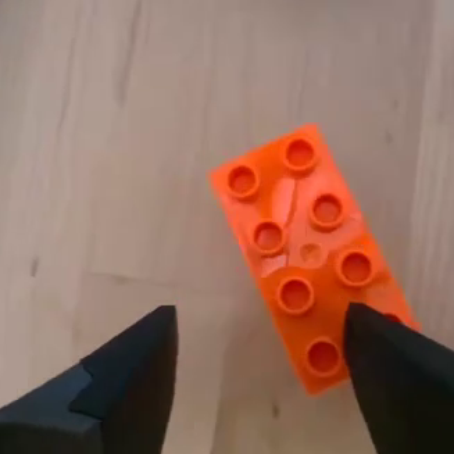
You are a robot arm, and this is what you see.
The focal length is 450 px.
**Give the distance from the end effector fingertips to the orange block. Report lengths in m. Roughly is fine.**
approximately 0.02 m

